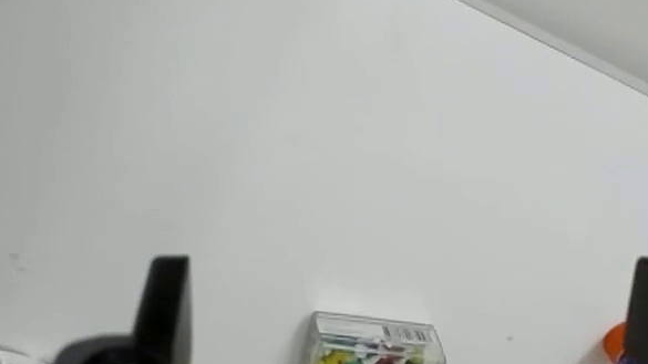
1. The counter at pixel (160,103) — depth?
Around 360 mm.
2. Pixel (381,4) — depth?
Around 352 mm.
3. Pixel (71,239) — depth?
Around 390 mm.
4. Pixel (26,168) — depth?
Around 368 mm.
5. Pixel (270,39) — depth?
Around 352 mm.
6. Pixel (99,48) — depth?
Around 345 mm.
